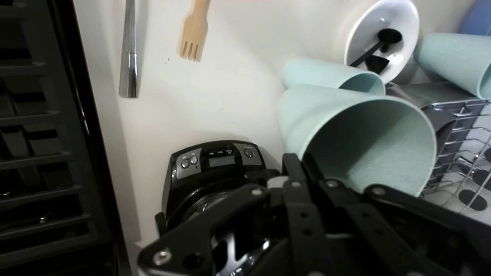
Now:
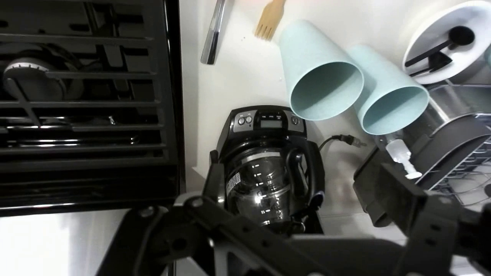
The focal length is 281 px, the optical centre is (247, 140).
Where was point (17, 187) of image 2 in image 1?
out of view
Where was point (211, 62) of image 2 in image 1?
[134, 94]
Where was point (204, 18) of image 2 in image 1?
[113, 39]
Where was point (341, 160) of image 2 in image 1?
hidden
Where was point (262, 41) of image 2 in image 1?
[191, 62]
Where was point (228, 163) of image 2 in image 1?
[180, 223]
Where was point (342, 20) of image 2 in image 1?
[273, 31]
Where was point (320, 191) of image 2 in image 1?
hidden
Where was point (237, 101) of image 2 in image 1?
[176, 141]
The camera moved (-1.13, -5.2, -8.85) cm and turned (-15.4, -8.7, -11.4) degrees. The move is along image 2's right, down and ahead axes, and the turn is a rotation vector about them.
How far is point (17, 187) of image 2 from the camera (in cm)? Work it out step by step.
In image 1: out of view, so can't triangulate
Depth by eye: about 48.8 cm
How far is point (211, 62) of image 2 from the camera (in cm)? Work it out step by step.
In image 1: (134, 94)
Lens distortion: small
With the camera's turn undone = (134, 94) rotated by (15.4, 8.7, 11.4) degrees = (192, -4)
Shift in y = -4 - 62 = -66 px
Pixels from centre = -4 - 140 = -144 px
Depth = (focal length * move down - pixels from centre * move ahead) / shift = (281 * (-5.2) - (-144) * (-8.85)) / (-66) = (-1461.2 - 1274.4) / (-66) = -2735.6 / (-66) = 41.4 cm
